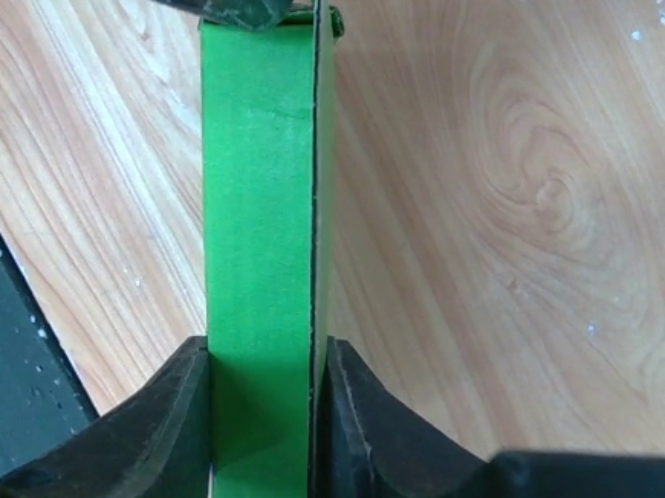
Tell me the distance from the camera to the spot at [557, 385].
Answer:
Roughly 203 millimetres from the viewpoint.
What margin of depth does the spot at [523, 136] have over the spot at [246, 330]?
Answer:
Something like 68 millimetres.
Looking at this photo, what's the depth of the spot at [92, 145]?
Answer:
Roughly 208 millimetres.
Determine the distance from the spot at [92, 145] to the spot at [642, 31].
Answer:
It's about 163 millimetres.
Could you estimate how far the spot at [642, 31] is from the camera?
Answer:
184 millimetres or so.
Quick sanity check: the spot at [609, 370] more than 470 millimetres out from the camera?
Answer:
No.
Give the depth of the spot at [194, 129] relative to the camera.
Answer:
I'd estimate 204 millimetres.
